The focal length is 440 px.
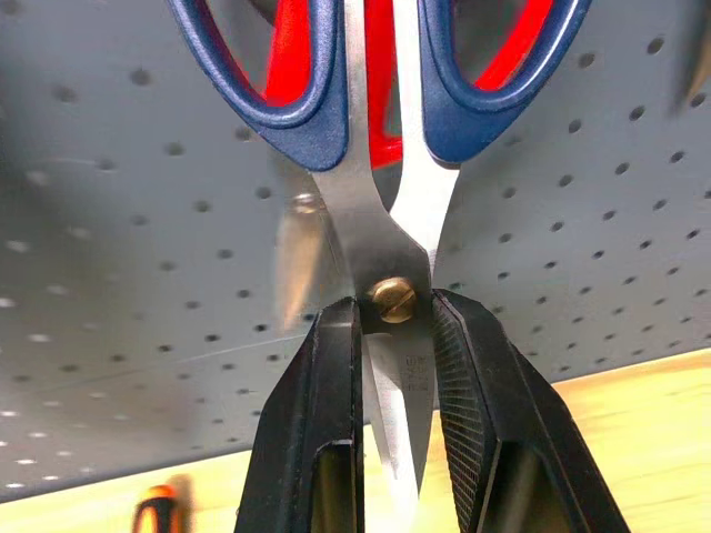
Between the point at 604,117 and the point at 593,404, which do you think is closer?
the point at 604,117

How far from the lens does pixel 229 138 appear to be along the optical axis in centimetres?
16.1

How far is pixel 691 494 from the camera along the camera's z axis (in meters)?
0.226

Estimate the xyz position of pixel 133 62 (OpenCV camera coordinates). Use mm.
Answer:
(-72, -68, 141)

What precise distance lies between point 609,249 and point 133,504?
1.015ft

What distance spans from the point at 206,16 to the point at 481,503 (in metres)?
0.090

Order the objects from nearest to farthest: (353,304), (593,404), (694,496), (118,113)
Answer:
(353,304) < (118,113) < (694,496) < (593,404)

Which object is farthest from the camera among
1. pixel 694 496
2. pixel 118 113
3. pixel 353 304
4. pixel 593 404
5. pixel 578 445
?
pixel 593 404

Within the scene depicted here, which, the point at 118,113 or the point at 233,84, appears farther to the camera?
the point at 118,113

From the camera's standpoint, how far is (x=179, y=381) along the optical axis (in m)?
0.260

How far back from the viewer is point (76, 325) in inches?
8.53

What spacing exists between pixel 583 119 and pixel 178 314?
0.205 meters

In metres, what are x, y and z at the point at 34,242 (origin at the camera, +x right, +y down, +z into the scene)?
(-0.134, -0.012, 0.181)

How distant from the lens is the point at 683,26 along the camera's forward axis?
157 millimetres

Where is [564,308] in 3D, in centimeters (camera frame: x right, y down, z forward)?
(12.4, 2.3, 25.6)

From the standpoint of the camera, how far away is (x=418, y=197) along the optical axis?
87mm

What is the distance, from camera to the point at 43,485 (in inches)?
10.93

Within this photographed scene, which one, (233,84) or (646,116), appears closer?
(233,84)

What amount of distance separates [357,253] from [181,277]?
5.39 inches

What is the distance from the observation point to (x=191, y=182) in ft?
0.562

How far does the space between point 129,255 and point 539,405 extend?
0.591ft

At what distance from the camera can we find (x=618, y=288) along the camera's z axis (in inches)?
9.89

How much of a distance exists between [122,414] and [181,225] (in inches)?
6.50
